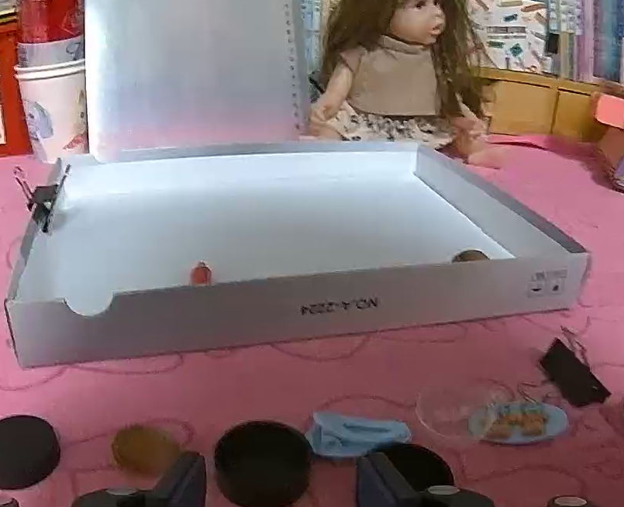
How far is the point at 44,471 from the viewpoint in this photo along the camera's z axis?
0.176 m

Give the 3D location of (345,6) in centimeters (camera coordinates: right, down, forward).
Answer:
(3.6, -25.4, 55.7)

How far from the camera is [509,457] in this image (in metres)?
0.206

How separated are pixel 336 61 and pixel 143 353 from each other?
43.5 centimetres

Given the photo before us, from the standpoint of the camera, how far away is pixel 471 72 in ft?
1.957

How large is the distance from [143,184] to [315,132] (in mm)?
197

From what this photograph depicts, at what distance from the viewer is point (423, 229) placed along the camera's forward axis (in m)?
0.396

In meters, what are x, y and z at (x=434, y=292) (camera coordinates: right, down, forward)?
(0.060, 0.018, 0.277)

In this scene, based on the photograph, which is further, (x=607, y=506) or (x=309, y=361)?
(x=309, y=361)

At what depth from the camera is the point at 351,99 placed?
0.600 meters

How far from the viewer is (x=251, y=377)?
24.2 cm

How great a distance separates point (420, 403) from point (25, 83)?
0.464 meters

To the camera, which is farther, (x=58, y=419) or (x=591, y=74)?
(x=591, y=74)

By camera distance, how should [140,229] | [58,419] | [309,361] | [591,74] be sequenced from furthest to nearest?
[591,74] > [140,229] > [309,361] > [58,419]

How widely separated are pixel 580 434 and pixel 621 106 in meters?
0.486

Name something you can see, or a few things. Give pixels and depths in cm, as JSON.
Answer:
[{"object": "shallow white cardboard box", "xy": [290, 310], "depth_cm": 25.8}, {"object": "round black plastic cap", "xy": [263, 463], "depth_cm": 18.8}]

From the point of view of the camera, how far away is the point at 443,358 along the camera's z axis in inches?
10.36

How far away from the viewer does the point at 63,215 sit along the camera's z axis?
0.382 metres
